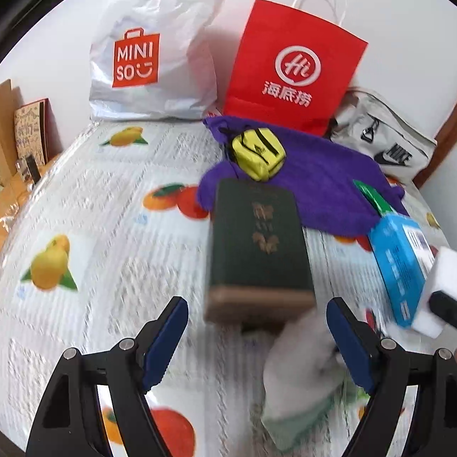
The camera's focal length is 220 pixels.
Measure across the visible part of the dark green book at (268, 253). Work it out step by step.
Actual size ≈ 7.6 cm
Opposite edges: (210, 249), (307, 256)
Size in the image = √((307 - 210)² + (256 - 249)²) = 97 px
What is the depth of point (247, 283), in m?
0.142
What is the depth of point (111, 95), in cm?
24.6
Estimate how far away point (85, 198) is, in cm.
20.1
